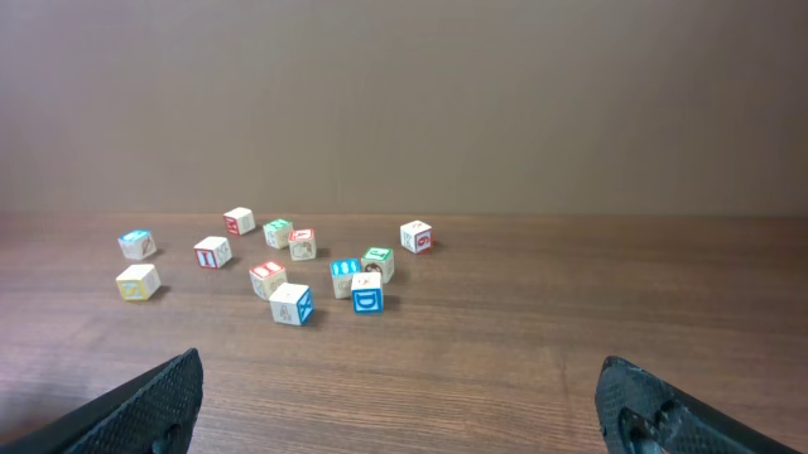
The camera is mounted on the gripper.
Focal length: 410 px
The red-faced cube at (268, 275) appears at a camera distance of 437 mm.
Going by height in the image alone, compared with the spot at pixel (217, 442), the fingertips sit higher.
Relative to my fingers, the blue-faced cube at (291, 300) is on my left.
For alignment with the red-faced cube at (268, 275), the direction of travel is left.
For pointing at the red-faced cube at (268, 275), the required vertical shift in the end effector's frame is down.
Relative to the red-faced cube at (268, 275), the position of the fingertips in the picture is lower.
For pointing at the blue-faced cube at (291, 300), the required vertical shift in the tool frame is down.
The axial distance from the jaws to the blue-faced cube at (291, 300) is 257 mm.
